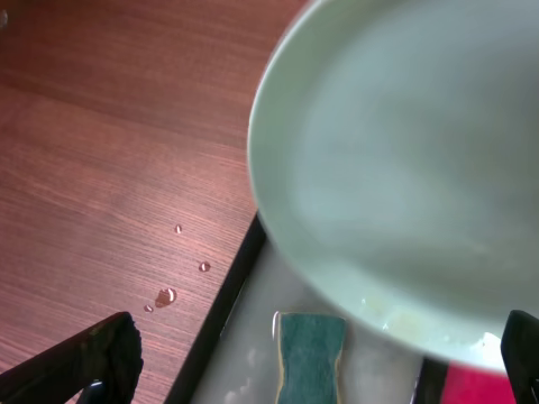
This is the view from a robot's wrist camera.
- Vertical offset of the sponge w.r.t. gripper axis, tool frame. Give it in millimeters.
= down by 150
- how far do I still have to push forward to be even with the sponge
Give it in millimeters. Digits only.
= 145
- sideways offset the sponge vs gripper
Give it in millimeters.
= left by 7
